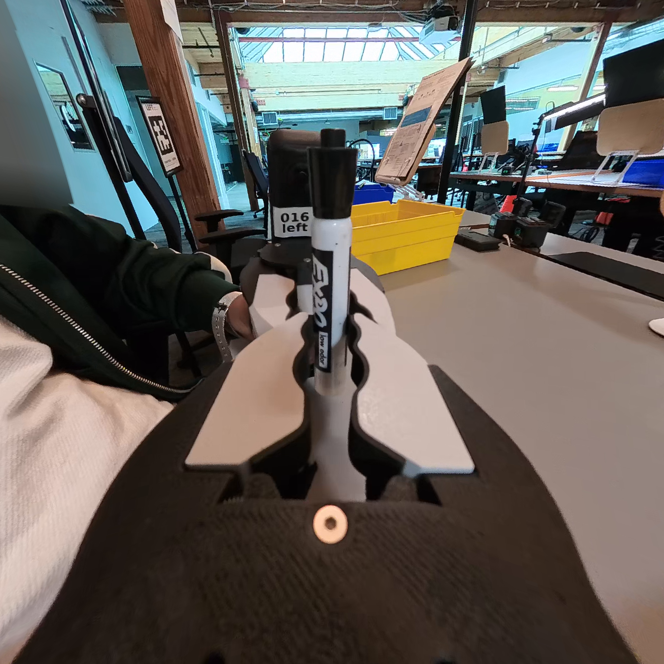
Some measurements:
Q: Camera-to-spot at pixel (353,408) range? In cm, please.
A: It's roughly 7.9 centimeters from the lens.
Q: For the spot at pixel (459,93) and the spot at pixel (425,547), how much farther from the camera is the first? In cm, please.
A: Roughly 130.5 centimeters farther from the camera.
Q: What's the depth of the spot at pixel (451,13) in this frame? In cm, please.
A: I'd say 435.9 centimeters.
Q: What's the depth of the spot at pixel (528,159) in this frame? In cm, please.
A: Estimated at 188.9 centimeters.
Q: What distance is the spot at pixel (15,548) from the camera at? In cm, please.
A: The depth is 14.8 centimeters.
